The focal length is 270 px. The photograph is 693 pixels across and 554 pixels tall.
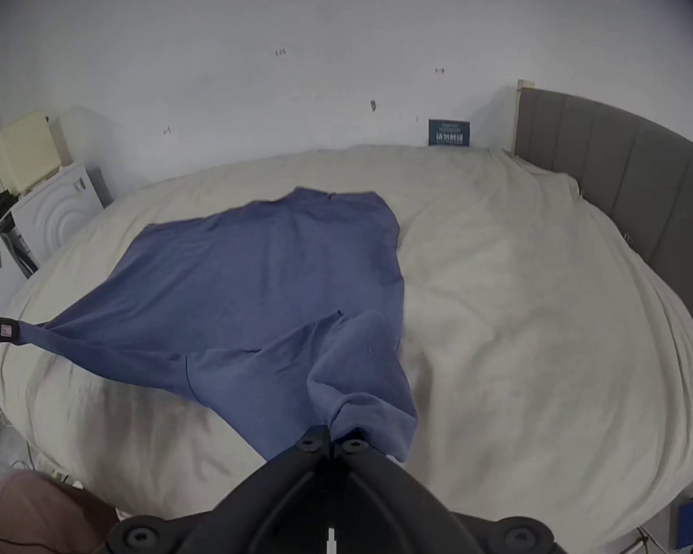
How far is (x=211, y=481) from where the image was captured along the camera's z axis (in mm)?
185

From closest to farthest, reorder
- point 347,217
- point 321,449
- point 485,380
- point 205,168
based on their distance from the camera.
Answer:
1. point 321,449
2. point 485,380
3. point 347,217
4. point 205,168

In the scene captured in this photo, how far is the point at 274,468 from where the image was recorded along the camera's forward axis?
0.225 ft

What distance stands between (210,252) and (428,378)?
0.40m

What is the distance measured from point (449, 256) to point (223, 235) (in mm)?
398

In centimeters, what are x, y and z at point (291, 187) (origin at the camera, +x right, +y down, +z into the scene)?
(-14.3, -23.9, 68.7)

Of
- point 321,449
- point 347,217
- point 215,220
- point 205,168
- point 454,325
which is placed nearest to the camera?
point 321,449

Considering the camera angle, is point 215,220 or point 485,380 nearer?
point 485,380

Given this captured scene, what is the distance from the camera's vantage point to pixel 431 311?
0.32 meters

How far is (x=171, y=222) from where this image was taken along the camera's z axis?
606 millimetres

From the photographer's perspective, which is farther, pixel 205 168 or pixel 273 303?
pixel 205 168

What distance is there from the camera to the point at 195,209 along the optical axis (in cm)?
67.4

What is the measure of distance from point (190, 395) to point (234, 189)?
671mm

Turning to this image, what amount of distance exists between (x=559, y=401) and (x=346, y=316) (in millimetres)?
252

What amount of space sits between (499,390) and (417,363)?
0.09m

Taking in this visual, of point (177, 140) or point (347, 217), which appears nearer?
point (347, 217)

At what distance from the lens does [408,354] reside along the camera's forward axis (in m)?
0.28

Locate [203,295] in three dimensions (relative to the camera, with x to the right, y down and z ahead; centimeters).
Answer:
(-20.4, 2.3, 35.1)

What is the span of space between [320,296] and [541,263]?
1.140 ft

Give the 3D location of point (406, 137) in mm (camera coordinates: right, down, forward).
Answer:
(252, -590, 1037)

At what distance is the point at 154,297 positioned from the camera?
0.35 m

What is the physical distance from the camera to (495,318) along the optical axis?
0.993 ft

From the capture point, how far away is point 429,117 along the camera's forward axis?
97.3 cm
